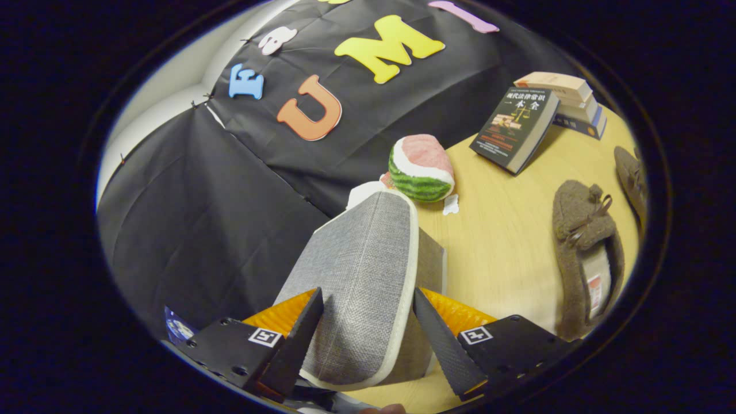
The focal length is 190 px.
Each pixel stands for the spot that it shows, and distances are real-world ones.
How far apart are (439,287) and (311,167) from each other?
86.4 centimetres

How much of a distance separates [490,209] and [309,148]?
83.1 cm

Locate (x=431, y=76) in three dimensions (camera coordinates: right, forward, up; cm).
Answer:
(21.1, 46.8, 55.7)

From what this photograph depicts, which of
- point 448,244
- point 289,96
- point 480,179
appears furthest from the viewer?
point 289,96

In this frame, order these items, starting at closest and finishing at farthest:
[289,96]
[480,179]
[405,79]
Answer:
[480,179]
[405,79]
[289,96]

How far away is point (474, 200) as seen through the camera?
35.2 centimetres

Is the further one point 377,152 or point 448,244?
point 377,152

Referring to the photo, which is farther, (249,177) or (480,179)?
(249,177)

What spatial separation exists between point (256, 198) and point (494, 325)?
106.3cm

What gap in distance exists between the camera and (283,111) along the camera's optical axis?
0.713 metres

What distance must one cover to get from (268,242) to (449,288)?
0.887 m

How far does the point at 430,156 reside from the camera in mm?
386

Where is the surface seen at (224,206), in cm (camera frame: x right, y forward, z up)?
(-77.5, 73.0, 2.2)

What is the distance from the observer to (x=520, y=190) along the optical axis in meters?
0.264

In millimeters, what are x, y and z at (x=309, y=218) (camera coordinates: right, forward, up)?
(-364, 1009, -58)

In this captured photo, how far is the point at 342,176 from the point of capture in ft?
2.910

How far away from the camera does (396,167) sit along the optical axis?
1.402ft

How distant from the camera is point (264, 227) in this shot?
33.10 inches

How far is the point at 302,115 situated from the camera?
714 millimetres

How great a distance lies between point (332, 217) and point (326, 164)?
0.383 m

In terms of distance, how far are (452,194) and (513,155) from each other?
190mm

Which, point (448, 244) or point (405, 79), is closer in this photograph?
point (448, 244)

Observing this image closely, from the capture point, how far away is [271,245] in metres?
0.836
